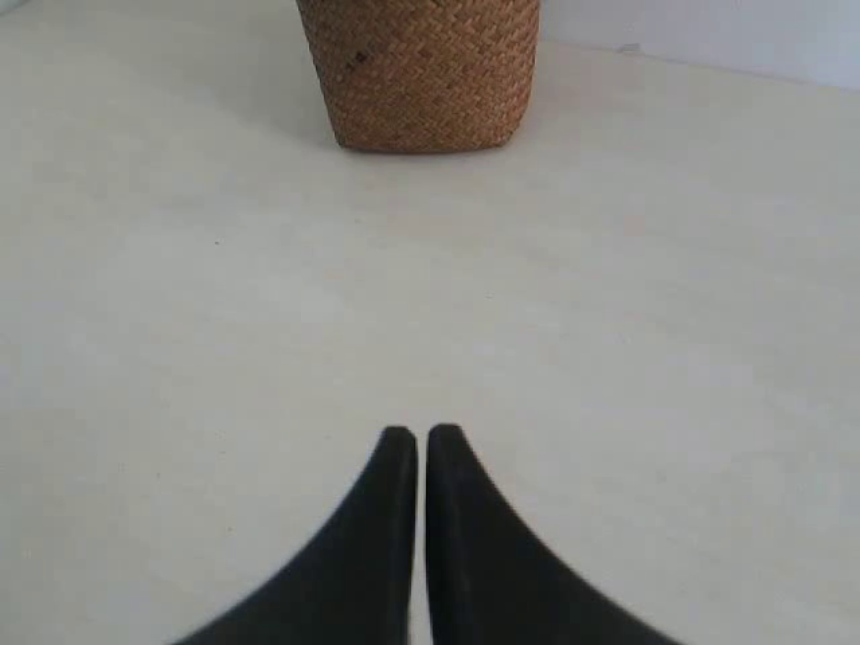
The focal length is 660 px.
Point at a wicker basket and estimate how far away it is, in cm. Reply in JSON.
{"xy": [419, 74], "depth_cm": 52.6}
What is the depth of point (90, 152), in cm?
65.4
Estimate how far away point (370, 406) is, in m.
0.43
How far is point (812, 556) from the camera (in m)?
0.35
